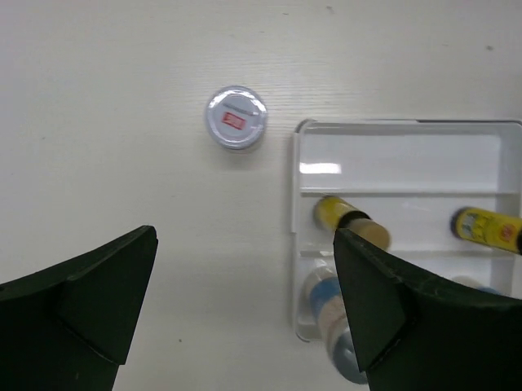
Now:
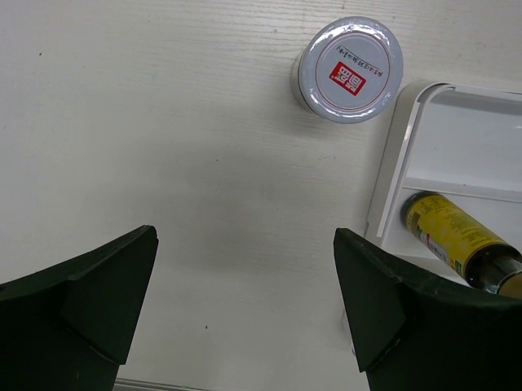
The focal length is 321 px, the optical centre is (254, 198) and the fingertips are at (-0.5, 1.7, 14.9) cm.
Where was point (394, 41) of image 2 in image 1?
[257, 96]
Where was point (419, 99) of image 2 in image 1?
[297, 131]
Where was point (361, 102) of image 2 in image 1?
[245, 133]
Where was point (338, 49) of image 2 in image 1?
[224, 104]
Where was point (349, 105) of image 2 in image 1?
[238, 136]
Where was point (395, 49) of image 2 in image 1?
[258, 100]
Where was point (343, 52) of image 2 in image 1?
[227, 106]
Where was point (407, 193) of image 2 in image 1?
[312, 201]
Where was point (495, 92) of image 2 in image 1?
[357, 120]
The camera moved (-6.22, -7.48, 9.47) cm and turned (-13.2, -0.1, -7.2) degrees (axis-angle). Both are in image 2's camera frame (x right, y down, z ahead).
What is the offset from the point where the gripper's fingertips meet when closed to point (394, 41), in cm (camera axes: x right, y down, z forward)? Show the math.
Match in image 1: (257, 96)
Lens distortion: small
With the camera's turn undone = (257, 96) rotated by (13.2, 0.1, 7.2) degrees = (277, 8)
Disparity in x = 277 - 394 = -117 px
Pixels from centre = 277 - 254 = 23 px
Depth = (focal length × move right - pixels from centre × move ahead) / disparity = (321 × (-6.22) - 23 × 9.47) / (-117) = (-1996.62 - 217.81) / (-117) = -2214.43 / (-117) = 18.9 cm
Right of the camera ≈ 8.4 cm
Down from the camera ≈ -9.4 cm
Offset = (right, down, depth) - fingertips = (8.4, -9.4, 18.9) - (-0.5, 1.7, 14.9) = (8.9, -11.1, 4.0) cm
Would the fingertips close on that exact spot? no
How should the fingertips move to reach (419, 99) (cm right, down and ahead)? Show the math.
Match in image 1: (297, 131)
Lens distortion: small
With the camera's turn undone = (297, 131) rotated by (13.2, 0.1, 7.2) degrees = (315, 55)
Disparity in x = 315 - 419 = -104 px
Pixels from centre = 315 - 254 = 61 px
Depth = (focal length × move right - pixels from centre × move ahead) / disparity = (321 × (-6.22) - 61 × 9.47) / (-104) = (-1996.62 - 577.67) / (-104) = -2574.29 / (-104) = 24.8 cm
Right of the camera ≈ 12.9 cm
Down from the camera ≈ -7.7 cm
Offset = (right, down, depth) - fingertips = (12.9, -7.7, 24.8) - (-0.5, 1.7, 14.9) = (13.4, -9.4, 9.9) cm
Would the fingertips close on that exact spot? no
